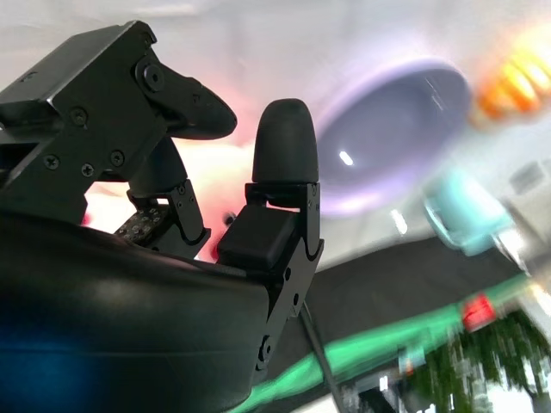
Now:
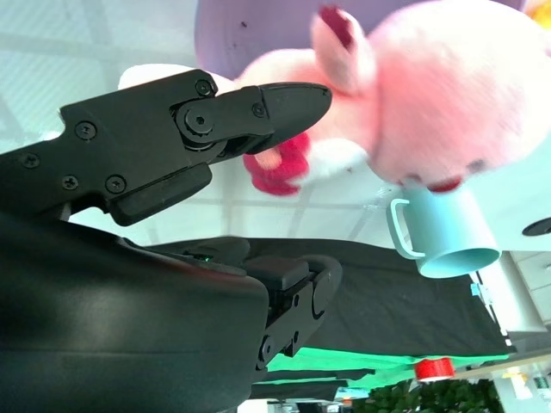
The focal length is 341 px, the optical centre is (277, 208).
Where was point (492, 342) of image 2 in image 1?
[509, 269]
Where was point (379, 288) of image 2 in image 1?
[409, 260]
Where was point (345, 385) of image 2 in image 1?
[403, 350]
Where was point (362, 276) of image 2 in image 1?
[393, 255]
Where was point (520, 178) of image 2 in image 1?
[499, 153]
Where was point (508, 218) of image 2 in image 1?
[497, 179]
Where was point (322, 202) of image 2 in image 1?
[371, 219]
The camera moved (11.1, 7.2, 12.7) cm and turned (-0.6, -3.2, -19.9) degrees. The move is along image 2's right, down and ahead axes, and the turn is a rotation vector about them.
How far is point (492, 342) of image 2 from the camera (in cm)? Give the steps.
Same point in image 1: (509, 269)
Lens distortion: small
Without the rotation = (509, 269) rotated by (0.6, 3.2, 19.9) degrees = (501, 349)
Disparity in x = 501 - 492 = 9 px, too small to triangulate
Depth ≈ 84.9 cm
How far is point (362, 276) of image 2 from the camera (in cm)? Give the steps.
Same point in image 1: (393, 255)
Lens distortion: small
Without the rotation = (393, 255) rotated by (0.6, 3.2, 19.9) degrees = (391, 293)
Disparity in x = 391 - 362 = 29 px
Pixels from centre = 391 - 277 = 114 px
Depth = (focal length * move right - pixels from centre * move ahead) / disparity = (341 * 11.1 - 114 * 12.7) / 29 = (3785.1 - 1447.8) / 29 = 2337.3 / 29 = 80.6 cm
